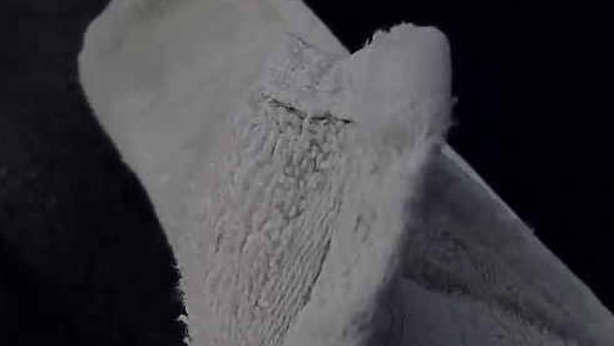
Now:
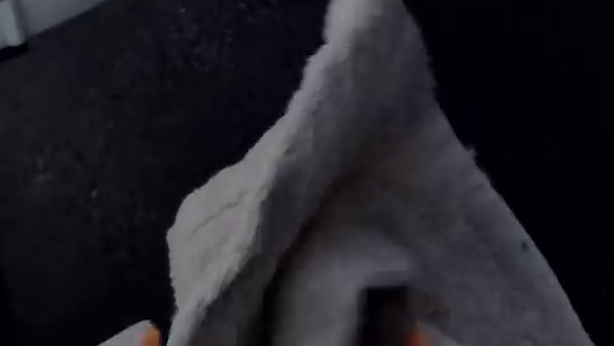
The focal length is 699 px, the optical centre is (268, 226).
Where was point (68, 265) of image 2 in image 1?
[12, 136]
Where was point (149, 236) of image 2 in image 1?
[70, 95]
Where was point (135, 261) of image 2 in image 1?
[61, 113]
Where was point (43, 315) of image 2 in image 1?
out of view
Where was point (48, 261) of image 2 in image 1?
out of view
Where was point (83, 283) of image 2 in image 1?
[24, 143]
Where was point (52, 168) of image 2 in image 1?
out of view
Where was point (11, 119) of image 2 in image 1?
out of view
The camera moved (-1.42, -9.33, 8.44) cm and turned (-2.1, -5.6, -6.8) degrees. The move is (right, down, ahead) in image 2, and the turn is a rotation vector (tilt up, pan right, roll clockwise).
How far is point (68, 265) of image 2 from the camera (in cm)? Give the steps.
In image 1: (12, 136)
Lens distortion: too large to triangulate
Depth by eye ≈ 28.1 cm
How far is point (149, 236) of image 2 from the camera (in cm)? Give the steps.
In image 1: (70, 95)
Lens distortion: too large to triangulate
Depth by eye ≈ 25.9 cm
